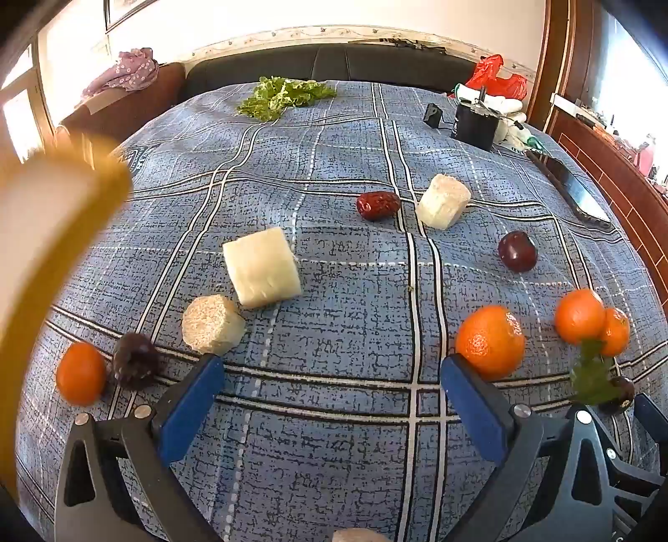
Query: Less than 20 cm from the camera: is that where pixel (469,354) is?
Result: yes
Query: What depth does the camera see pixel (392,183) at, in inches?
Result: around 7.6 in
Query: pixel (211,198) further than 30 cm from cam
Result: no
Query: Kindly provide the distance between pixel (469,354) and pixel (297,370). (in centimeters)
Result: around 7.6 cm
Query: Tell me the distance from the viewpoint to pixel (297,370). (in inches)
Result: around 4.3 in
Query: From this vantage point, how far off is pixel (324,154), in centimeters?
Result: around 21.4 cm
